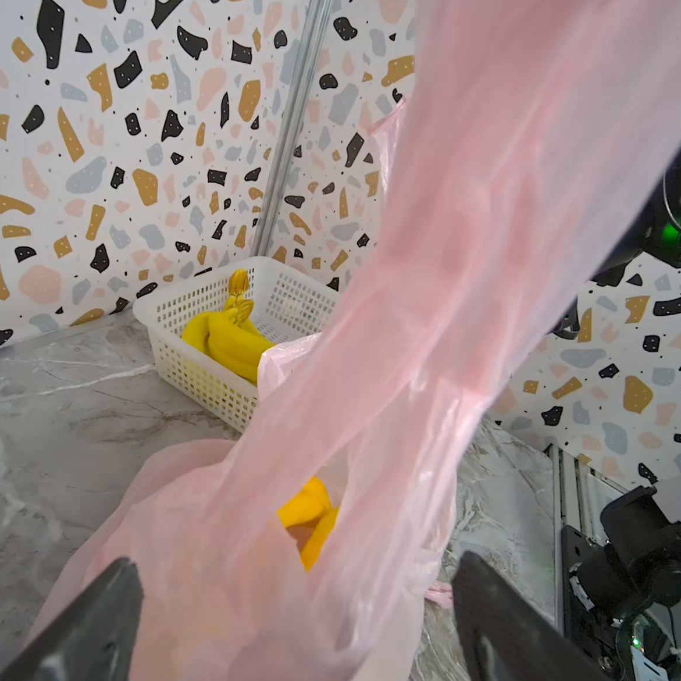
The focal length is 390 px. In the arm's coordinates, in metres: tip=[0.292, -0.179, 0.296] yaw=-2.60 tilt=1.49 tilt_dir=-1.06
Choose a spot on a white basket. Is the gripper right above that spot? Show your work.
White basket: pixel (211, 382)
Where the gripper would land: below the picture
Error right in the picture ≈ -0.046 m
Error up in the picture ≈ 0.337 m
Picture right, in the arm's axes = (cos(yaw), sin(yaw)) = (cos(-2.60), sin(-2.60)) = (-0.857, -0.516)
Picture up, in the arm's axes = (-sin(yaw), cos(yaw)) = (0.516, -0.857)
Move = error right · picture right + error up · picture up = -0.046 · (-0.857, -0.516) + 0.337 · (0.516, -0.857) = (0.213, -0.265) m
Target = tip + move = (0.292, -0.179) + (0.213, -0.265) = (0.505, -0.444) m
Length of the move = √(0.213² + (-0.265)²) = 0.340 m
Lined up (within 0.02 m)? 0.340 ≥ 0.02, so no
